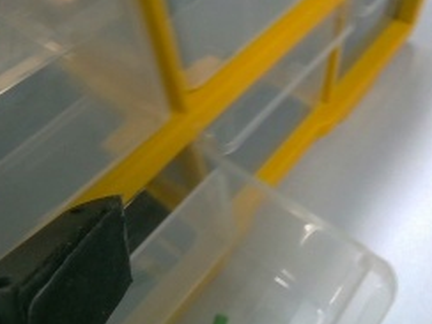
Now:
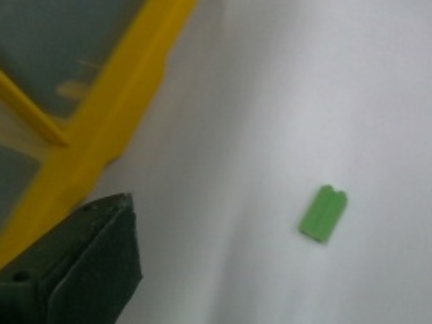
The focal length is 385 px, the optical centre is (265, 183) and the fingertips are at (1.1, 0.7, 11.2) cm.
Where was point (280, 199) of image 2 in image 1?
out of view
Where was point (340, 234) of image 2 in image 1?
out of view
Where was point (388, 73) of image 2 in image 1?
out of view
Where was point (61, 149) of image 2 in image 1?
[323, 104]
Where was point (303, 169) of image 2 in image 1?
out of view
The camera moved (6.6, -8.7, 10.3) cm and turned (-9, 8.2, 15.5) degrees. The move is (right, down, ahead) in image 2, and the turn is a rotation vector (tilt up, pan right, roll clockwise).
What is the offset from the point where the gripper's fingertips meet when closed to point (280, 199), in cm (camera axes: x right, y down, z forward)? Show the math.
Same point in image 1: out of view, so can't triangulate
Depth by eye ≈ 17.5 cm
Right of the camera = (x − centre x) × depth ÷ focal length = (280 − 265) × 17.5 ÷ 385 = 0.7 cm
Down from the camera = (y − centre y) × depth ÷ focal length = (199 − 183) × 17.5 ÷ 385 = 0.7 cm
Offset = (right, down, depth) − fingertips = (0.7, 0.7, 17.5) − (1.1, 0.7, 11.2) = (-0.4, 0.0, 6.3) cm
Between the fingers? no
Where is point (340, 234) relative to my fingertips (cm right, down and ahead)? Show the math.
Same point in image 1: out of view, so can't triangulate
Depth by eye ≈ 16.9 cm
Right of the camera = (x − centre x) × depth ÷ focal length = (340 − 265) × 16.9 ÷ 385 = 3.3 cm
Down from the camera = (y − centre y) × depth ÷ focal length = (234 − 183) × 16.9 ÷ 385 = 2.2 cm
Offset = (right, down, depth) − fingertips = (3.3, 2.2, 16.9) − (1.1, 0.7, 11.2) = (2.2, 1.5, 5.7) cm
Between the fingers? no
